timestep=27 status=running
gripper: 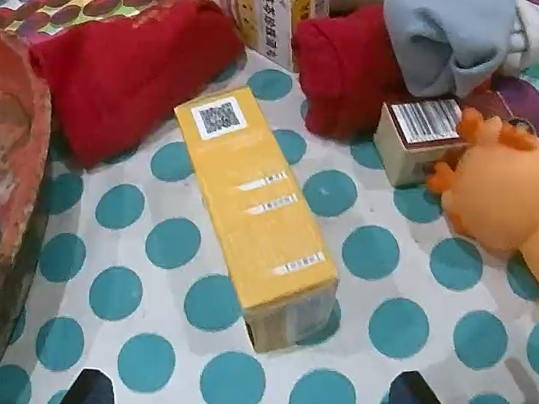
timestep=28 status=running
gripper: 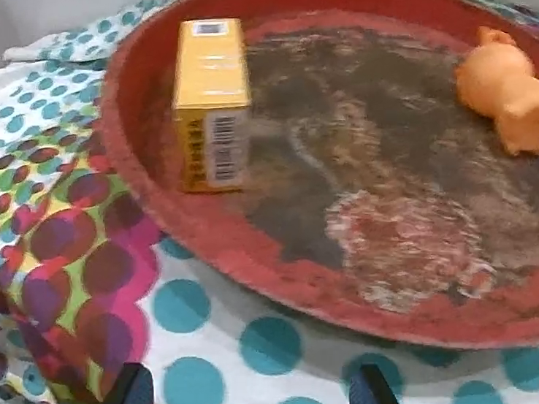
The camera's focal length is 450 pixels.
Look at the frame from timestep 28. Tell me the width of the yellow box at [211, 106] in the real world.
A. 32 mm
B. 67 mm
A.
